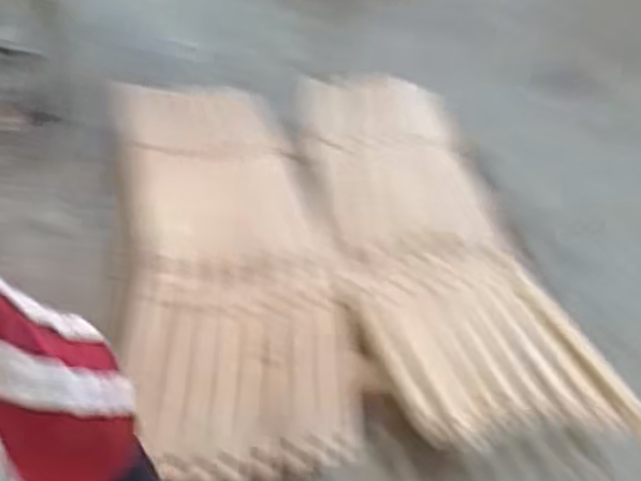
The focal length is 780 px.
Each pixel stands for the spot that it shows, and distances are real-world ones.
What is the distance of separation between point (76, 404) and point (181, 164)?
1696 millimetres

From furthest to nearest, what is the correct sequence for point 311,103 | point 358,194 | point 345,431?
point 311,103, point 358,194, point 345,431

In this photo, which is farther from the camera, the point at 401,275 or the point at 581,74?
the point at 581,74

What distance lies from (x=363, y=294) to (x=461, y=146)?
570 mm

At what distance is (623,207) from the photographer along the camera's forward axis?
1867 mm

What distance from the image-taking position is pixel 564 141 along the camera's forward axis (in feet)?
6.519

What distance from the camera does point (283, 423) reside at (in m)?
1.361

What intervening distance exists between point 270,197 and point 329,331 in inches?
17.62

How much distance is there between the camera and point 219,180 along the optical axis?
186.3 centimetres

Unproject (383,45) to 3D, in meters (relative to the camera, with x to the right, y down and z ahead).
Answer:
(0.217, -0.670, 2.674)

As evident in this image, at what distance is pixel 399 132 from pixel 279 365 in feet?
2.481

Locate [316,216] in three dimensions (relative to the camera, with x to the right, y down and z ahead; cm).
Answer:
(-1.0, -5.7, 184.0)

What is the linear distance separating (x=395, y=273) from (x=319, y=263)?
0.162m

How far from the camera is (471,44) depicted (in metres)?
2.606

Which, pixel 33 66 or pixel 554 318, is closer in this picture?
pixel 554 318

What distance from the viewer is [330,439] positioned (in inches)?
53.97

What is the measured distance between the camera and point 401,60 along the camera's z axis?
2696 millimetres

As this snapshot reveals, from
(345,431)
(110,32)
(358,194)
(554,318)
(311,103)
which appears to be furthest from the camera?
(110,32)

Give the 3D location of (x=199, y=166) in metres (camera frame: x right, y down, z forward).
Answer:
(-0.294, -0.178, 1.867)

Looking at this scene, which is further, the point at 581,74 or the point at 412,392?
the point at 581,74

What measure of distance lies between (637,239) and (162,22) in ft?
5.111

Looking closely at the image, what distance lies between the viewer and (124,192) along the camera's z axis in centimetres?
167.6

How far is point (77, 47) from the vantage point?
2.408 m
